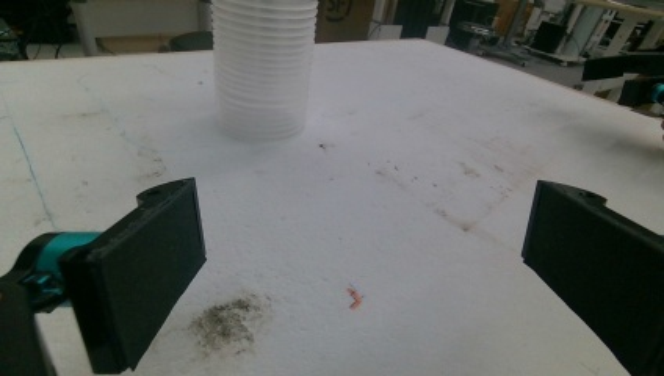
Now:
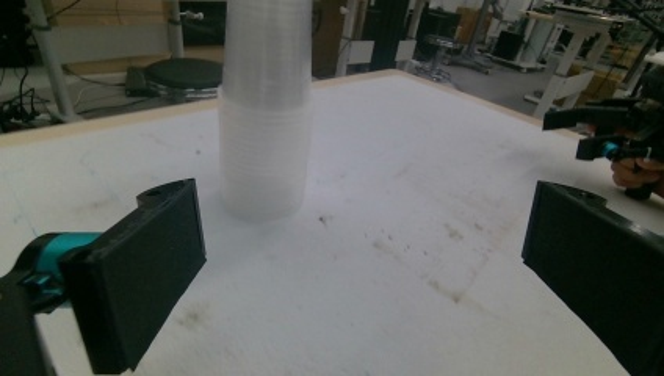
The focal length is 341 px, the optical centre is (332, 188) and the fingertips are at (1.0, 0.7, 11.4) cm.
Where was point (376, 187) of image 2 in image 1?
[387, 125]
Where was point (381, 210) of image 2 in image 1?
[389, 145]
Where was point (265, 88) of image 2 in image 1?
out of view
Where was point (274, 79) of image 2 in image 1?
out of view
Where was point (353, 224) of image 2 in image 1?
[356, 153]
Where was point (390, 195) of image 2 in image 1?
[402, 133]
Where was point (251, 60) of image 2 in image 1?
out of view
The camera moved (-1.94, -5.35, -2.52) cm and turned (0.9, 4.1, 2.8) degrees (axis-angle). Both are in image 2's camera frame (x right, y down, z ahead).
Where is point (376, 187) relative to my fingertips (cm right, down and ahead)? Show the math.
Same point in image 1: (387, 125)
Lens distortion: small
With the camera's turn undone = (387, 125) rotated by (-0.9, -4.1, -2.8) degrees = (359, 129)
Disparity in y = 129 - 187 = -58 px
Pixels from centre = 129 - 188 = -59 px
Depth = (focal length × move down - pixels from centre × move ahead) / disparity = (341 × (-5.35) - (-59) × (-2.52)) / (-58) = (-1824.35 - 148.68) / (-58) = -1973.03 / (-58) = 34.0 cm
Right of the camera = (x - centre x) × depth / focal length = (376 - 332) × 34.0 / 341 = 4.4 cm
Down from the camera = (y - centre y) × depth / focal length = (187 - 188) × 34.0 / 341 = -0.1 cm
Offset = (right, down, depth) - fingertips = (4.4, -0.1, 34.0) - (1.0, 0.7, 11.4) = (3.4, -0.8, 22.6) cm
Between the fingers? no
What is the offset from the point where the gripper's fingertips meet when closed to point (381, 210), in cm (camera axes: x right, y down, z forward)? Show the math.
Same point in image 1: (389, 145)
Lens distortion: small
With the camera's turn undone = (389, 145) rotated by (-0.9, -4.1, -2.8) degrees = (362, 149)
Disparity in y = 149 - 210 = -61 px
Pixels from centre = 149 - 188 = -39 px
Depth = (focal length × move down - pixels from centre × move ahead) / disparity = (341 × (-5.35) - (-39) × (-2.52)) / (-61) = (-1824.35 - 98.28) / (-61) = -1922.63 / (-61) = 31.5 cm
Right of the camera = (x - centre x) × depth / focal length = (381 - 332) × 31.5 / 341 = 4.5 cm
Down from the camera = (y - centre y) × depth / focal length = (210 - 188) × 31.5 / 341 = 2.0 cm
Offset = (right, down, depth) - fingertips = (4.5, 2.0, 31.5) - (1.0, 0.7, 11.4) = (3.5, 1.3, 20.1) cm
Between the fingers? no
